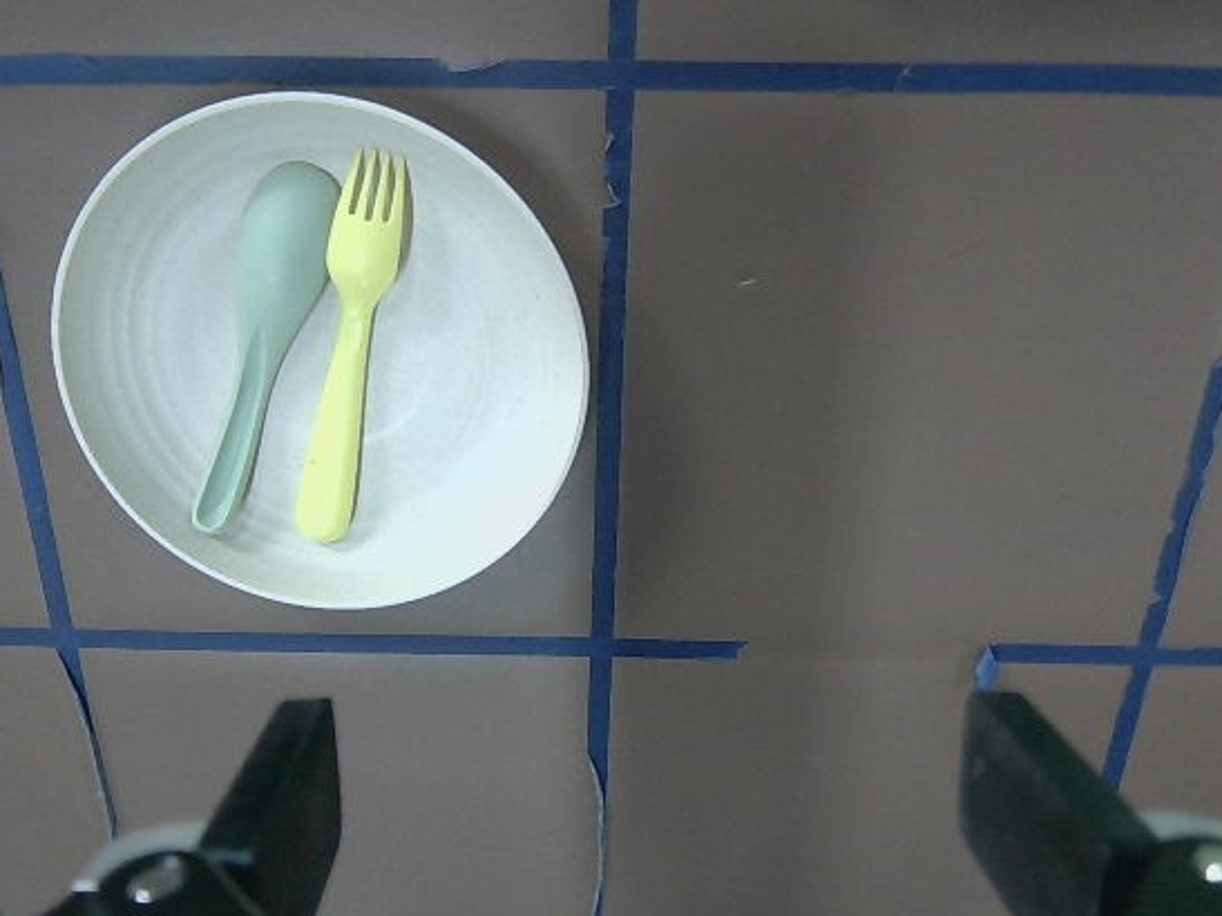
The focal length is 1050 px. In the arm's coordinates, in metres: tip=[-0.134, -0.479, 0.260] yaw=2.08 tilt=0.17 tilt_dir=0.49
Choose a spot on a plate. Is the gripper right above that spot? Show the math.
Plate: at (476, 401)
Where the gripper would land: (616, 317)
Offset right in the picture ~ -0.056 m
Offset up in the picture ~ -0.032 m
Picture right, in the arm's axes = (cos(yaw), sin(yaw)) = (cos(2.08), sin(2.08)) = (-0.487, 0.873)
Picture up, in the arm's axes = (-sin(yaw), cos(yaw)) = (-0.873, -0.487)
Move = offset right * picture right + offset up * picture up = -0.056 * (-0.487, 0.873) + (-0.032) * (-0.873, -0.487) = (0.055, -0.033) m
New position = tip + move = (-0.134, -0.479) + (0.055, -0.033) = (-0.079, -0.512) m
Distance to move = sqrt(0.055**2 + (-0.033)**2) = 0.064 m
Lined up (within 0.02 m)? 0.064 >= 0.02, so no
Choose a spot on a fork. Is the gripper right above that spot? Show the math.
Fork: at (367, 233)
Where the gripper would land: (616, 317)
Offset right in the picture ~ -0.088 m
Offset up in the picture ~ 0.037 m
Picture right, in the arm's axes = (cos(yaw), sin(yaw)) = (cos(2.08), sin(2.08)) = (-0.487, 0.873)
Picture up, in the arm's axes = (-sin(yaw), cos(yaw)) = (-0.873, -0.487)
Move = offset right * picture right + offset up * picture up = -0.088 * (-0.487, 0.873) + 0.037 * (-0.873, -0.487) = (0.011, -0.095) m
New position = tip + move = (-0.134, -0.479) + (0.011, -0.095) = (-0.123, -0.574) m
Distance to move = sqrt(0.011**2 + (-0.095)**2) = 0.096 m
Lined up (within 0.02 m)? 0.096 >= 0.02, so no
